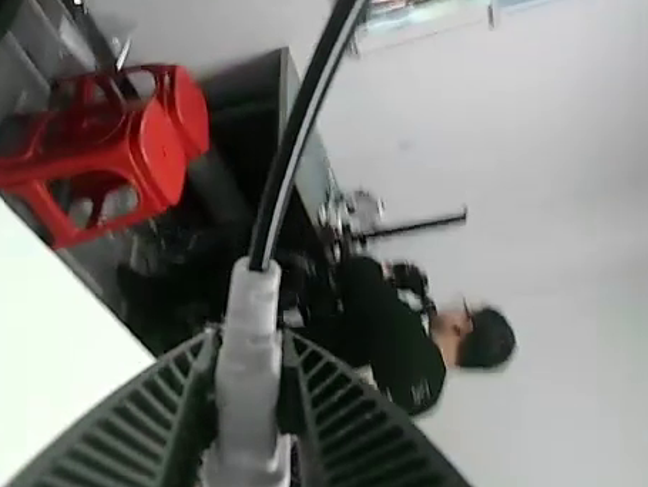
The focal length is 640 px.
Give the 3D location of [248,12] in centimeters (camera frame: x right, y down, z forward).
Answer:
(-27.8, -85.3, 233.9)

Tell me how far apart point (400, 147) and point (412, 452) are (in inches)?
112.84

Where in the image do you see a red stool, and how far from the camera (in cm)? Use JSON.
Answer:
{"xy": [107, 147], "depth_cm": 166.9}

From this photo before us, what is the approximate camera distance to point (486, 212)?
3.25 m

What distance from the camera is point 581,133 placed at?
287.8 centimetres

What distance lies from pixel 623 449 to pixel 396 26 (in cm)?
180.9

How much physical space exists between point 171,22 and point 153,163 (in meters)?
0.87

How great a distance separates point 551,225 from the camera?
10.884 ft

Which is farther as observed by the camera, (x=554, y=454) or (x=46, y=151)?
(x=554, y=454)

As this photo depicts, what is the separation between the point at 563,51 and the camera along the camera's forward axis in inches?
100.81

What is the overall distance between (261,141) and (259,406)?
2.44 metres

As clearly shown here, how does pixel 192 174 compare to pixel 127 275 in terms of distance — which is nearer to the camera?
pixel 127 275

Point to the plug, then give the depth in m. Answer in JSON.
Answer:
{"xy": [249, 425], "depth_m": 0.115}

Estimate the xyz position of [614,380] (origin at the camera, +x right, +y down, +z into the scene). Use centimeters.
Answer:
(117.2, 55.5, 272.3)

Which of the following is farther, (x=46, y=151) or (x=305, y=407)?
(x=46, y=151)

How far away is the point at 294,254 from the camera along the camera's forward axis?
2421 mm

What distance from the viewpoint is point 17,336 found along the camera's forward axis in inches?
22.61

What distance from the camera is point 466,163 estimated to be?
2.99 metres

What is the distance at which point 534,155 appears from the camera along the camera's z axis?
2976 millimetres
